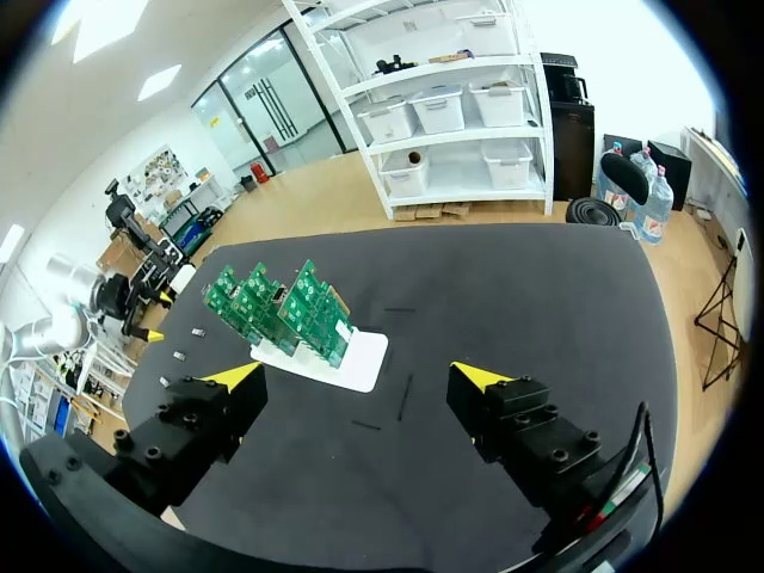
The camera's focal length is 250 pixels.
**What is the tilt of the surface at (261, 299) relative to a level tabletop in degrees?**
89 degrees.

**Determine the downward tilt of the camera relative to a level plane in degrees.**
45 degrees.

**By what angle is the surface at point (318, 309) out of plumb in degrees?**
1 degree.

